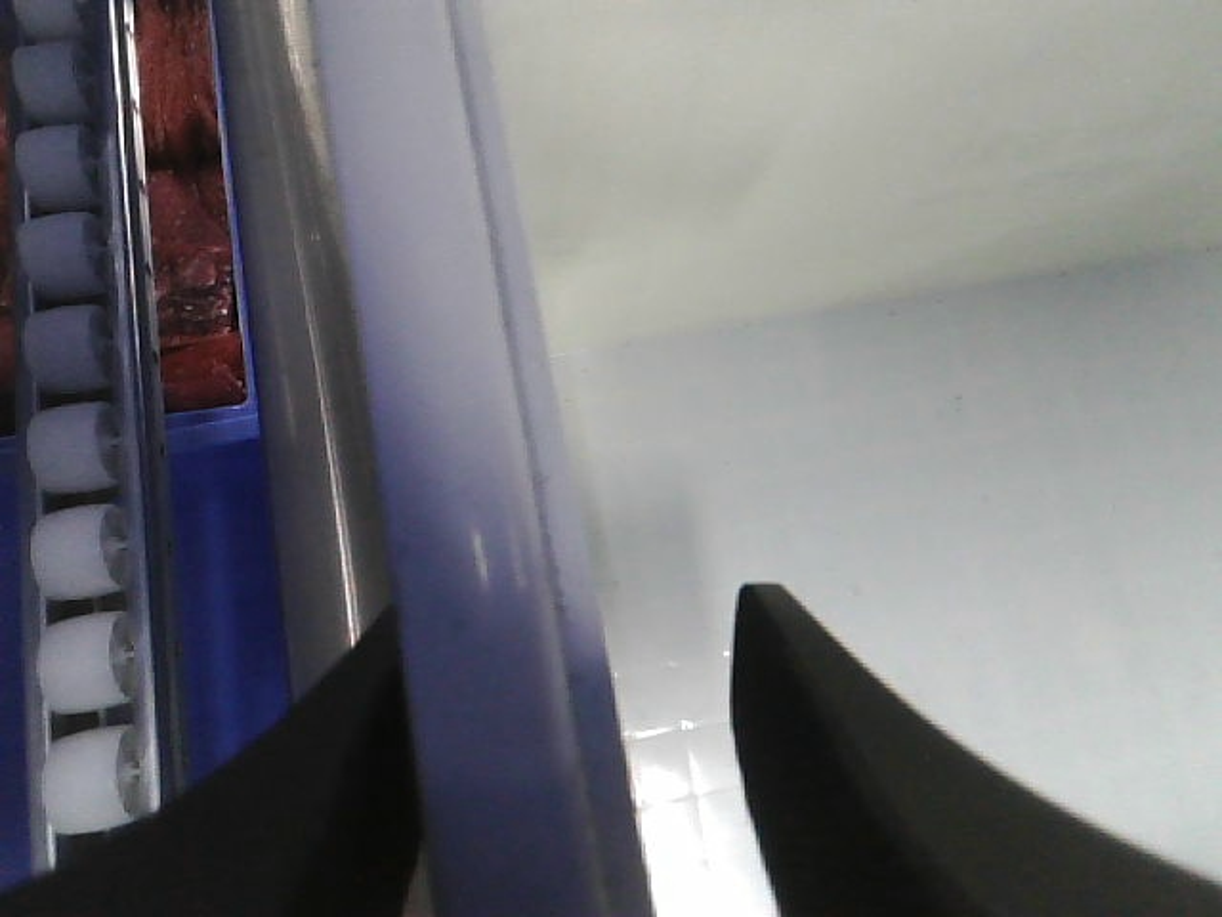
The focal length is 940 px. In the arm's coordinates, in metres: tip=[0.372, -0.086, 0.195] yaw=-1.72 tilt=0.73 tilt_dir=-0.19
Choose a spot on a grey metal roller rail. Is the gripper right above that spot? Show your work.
Grey metal roller rail: pixel (107, 39)
Going straight down, the gripper lands at: (591, 652)
Gap right in the picture: about -0.175 m
Gap up in the picture: about 0.249 m
Picture right, in the arm's axes = (cos(yaw), sin(yaw)) = (cos(-1.72), sin(-1.72)) = (-0.149, -0.989)
Picture up, in the arm's axes = (-sin(yaw), cos(yaw)) = (0.989, -0.149)
Move = gap right * picture right + gap up * picture up = -0.175 * (-0.149, -0.989) + 0.249 * (0.989, -0.149) = (0.272, 0.136) m
New position = tip + move = (0.372, -0.086) + (0.272, 0.136) = (0.644, 0.050) m
Length of the move = sqrt(0.272^2 + 0.136^2) = 0.304 m
Lined up (within 0.02 m)? 0.304 >= 0.02, so no
